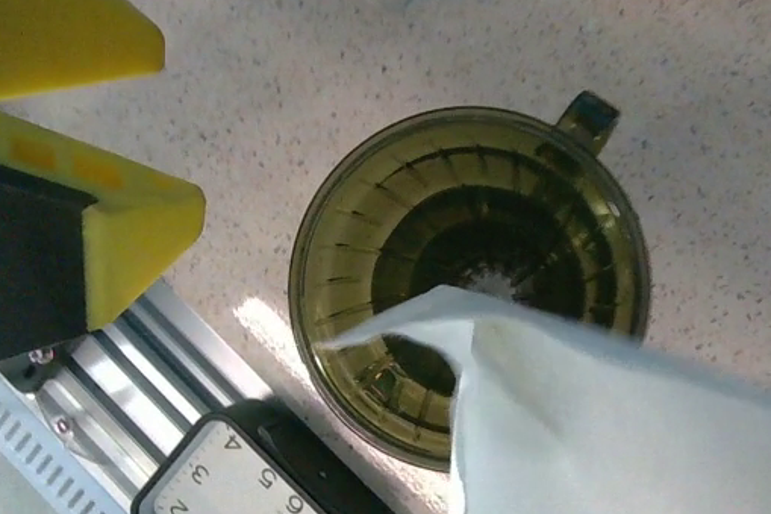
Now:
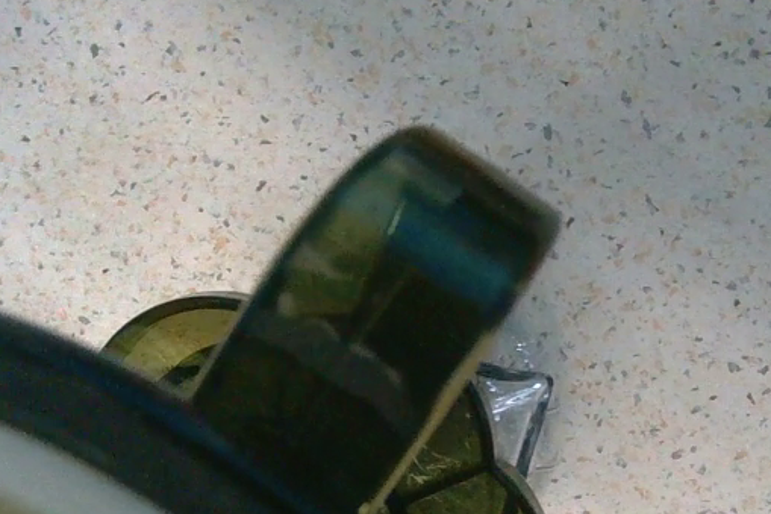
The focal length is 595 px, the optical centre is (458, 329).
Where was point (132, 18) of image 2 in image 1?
[409, 53]
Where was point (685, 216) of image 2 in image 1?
[720, 202]
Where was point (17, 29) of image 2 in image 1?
[342, 53]
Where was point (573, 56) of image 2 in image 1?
[664, 102]
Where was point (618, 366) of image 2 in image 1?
[669, 287]
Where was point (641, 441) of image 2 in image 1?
[677, 336]
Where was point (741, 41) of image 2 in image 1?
[765, 104]
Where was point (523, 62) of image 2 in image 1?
[634, 103]
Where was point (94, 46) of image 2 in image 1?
[384, 66]
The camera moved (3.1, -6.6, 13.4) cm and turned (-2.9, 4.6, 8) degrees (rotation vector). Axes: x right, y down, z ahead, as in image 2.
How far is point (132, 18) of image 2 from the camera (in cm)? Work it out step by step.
In image 1: (409, 53)
Lens distortion: small
With the camera's turn undone = (409, 53) rotated by (2.9, -4.6, -8) degrees = (317, 25)
Parallax in x = 317 - 132 = 185 px
Pixels from centre = 317 - 458 = -141 px
Depth = (focal length × move right - pixels from centre × move ahead) / parallax = (595 × 3.1 - (-141) × 13.4) / 185 = (1844.5 - (-1889.4)) / 185 = 3733.9 / 185 = 20.2 cm
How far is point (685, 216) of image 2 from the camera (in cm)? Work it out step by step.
In image 1: (720, 202)
Lens distortion: small
With the camera's turn undone = (720, 202) rotated by (2.9, -4.6, -8) degrees = (646, 143)
Parallax in y = 143 - 216 = -73 px
Pixels from centre = 143 - 329 = -186 px
Depth = (focal length × move down - pixels from centre × move ahead) / parallax = (595 × (-6.6) - (-186) × 13.4) / (-73) = (-3927 - (-2492.4)) / (-73) = -1434.6 / (-73) = 19.7 cm
